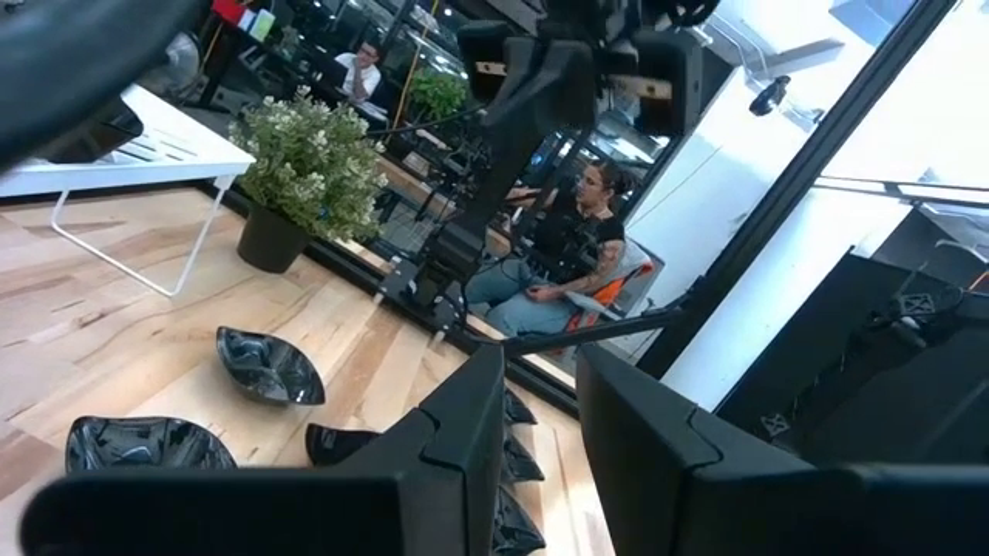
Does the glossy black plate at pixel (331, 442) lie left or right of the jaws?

Left.

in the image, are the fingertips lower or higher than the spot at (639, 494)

Higher.

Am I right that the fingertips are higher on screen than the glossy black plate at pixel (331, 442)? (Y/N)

Y.

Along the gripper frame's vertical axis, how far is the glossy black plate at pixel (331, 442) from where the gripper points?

184 millimeters down.

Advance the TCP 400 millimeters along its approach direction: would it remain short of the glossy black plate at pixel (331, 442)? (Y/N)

N.

